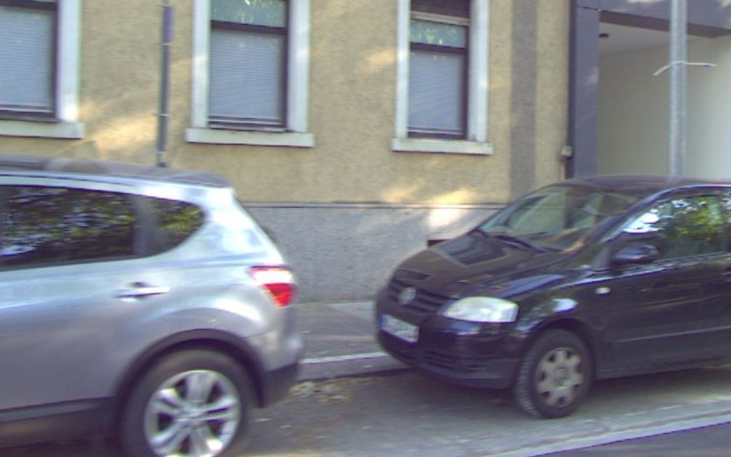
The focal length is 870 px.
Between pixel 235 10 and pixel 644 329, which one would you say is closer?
pixel 644 329

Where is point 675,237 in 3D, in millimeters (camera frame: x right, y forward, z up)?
(2449, 6905, -66)

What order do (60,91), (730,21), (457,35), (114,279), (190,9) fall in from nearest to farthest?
(114,279) < (60,91) < (190,9) < (457,35) < (730,21)

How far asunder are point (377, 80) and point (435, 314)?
497cm

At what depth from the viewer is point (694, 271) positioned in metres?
6.25

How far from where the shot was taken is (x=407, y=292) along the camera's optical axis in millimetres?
6108

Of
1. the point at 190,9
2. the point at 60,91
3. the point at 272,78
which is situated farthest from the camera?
the point at 272,78

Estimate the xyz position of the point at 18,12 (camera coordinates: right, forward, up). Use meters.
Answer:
(-3.44, 8.55, 2.05)

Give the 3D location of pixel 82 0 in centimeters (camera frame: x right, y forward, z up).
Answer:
(-281, 857, 217)

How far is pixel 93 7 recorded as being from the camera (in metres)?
8.61

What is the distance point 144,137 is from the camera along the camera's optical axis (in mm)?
8933

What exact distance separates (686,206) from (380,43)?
13.2 ft

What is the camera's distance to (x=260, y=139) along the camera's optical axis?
375 inches

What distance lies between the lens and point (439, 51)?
35.8 ft

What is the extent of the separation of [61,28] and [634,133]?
1006 centimetres

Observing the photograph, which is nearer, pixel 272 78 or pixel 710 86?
pixel 272 78

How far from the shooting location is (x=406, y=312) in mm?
6277

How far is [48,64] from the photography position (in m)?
8.69

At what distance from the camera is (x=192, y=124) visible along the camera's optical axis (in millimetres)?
9122

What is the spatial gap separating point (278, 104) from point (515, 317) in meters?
5.05

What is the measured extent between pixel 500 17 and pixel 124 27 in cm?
479

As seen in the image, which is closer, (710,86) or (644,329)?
(644,329)

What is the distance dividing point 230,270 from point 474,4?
7.11 meters
